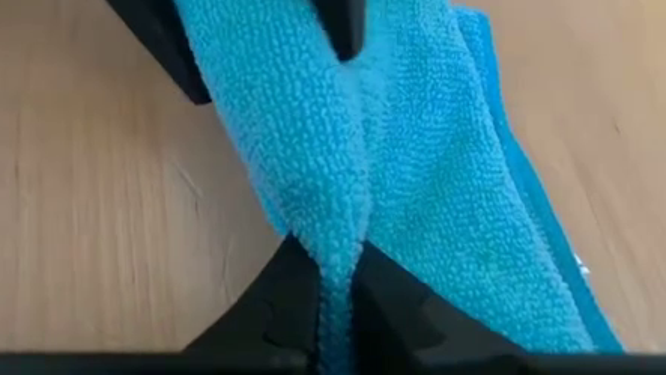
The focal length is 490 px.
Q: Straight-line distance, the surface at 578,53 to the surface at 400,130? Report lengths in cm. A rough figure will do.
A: Best guess: 11 cm.
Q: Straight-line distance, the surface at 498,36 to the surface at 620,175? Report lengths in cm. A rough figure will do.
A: Best guess: 7 cm.
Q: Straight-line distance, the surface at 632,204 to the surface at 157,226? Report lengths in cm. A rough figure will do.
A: Best guess: 16 cm.
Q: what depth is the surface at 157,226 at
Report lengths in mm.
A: Somewhere near 125 mm.
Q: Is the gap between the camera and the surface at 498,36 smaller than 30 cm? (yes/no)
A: yes
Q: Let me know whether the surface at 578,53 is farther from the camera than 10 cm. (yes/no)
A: yes
